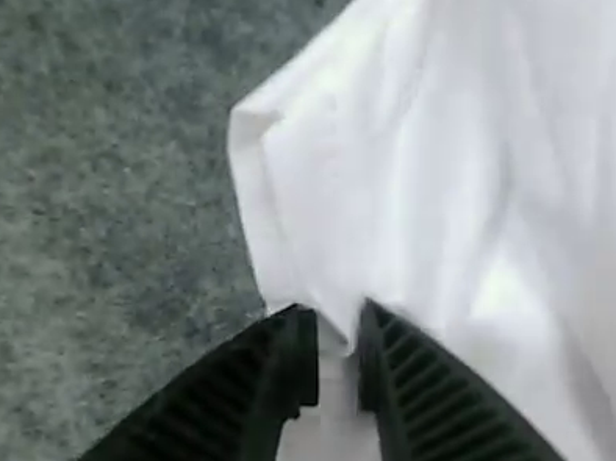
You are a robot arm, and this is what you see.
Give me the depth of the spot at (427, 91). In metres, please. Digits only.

0.103

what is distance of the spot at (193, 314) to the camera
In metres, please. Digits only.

0.121

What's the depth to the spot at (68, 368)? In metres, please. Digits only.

0.126

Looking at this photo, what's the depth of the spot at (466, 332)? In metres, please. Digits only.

0.117

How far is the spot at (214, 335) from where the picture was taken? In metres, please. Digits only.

0.122

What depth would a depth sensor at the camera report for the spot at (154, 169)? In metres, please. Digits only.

0.110

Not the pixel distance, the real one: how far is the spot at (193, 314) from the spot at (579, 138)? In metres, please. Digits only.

0.068

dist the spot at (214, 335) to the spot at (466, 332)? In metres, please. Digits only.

0.043

